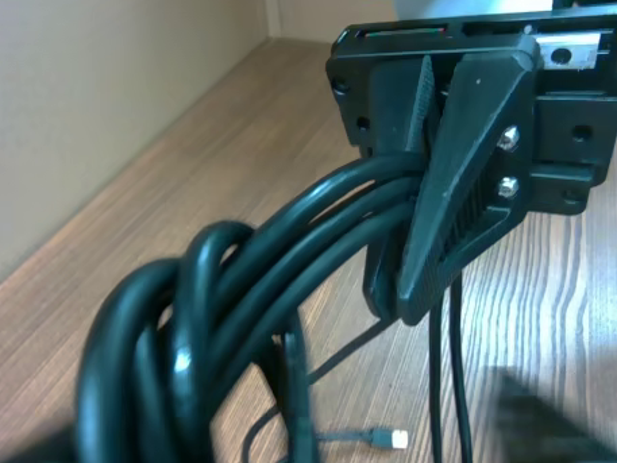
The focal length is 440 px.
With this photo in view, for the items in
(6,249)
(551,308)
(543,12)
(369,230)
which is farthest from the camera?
(6,249)

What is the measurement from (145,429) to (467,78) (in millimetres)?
117

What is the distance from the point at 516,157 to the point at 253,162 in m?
0.560

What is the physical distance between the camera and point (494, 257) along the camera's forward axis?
0.501 metres

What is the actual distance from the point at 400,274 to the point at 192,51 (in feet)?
2.522

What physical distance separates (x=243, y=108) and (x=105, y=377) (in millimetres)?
756

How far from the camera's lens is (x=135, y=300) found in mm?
75

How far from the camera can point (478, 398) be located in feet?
1.283

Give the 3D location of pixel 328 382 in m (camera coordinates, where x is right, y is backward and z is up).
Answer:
(0.020, -0.419, -0.145)

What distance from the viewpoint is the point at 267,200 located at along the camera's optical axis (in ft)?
1.994

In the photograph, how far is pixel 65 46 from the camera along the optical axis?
0.563m

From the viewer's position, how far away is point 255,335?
0.284 feet

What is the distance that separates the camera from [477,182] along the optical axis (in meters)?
0.139

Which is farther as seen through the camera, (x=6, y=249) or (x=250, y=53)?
(x=250, y=53)

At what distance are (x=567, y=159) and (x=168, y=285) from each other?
0.138m

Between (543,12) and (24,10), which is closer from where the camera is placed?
(543,12)

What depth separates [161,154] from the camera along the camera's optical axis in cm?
70.7

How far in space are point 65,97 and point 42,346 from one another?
310 millimetres

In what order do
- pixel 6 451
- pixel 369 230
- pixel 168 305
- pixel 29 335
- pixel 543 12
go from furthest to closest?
pixel 29 335 → pixel 543 12 → pixel 369 230 → pixel 168 305 → pixel 6 451

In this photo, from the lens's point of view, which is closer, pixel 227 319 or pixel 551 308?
pixel 227 319

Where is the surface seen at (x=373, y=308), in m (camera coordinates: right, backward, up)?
(0.019, -0.124, -0.022)

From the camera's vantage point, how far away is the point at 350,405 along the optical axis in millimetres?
401

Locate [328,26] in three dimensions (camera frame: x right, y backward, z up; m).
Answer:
(0.044, -0.922, 0.435)
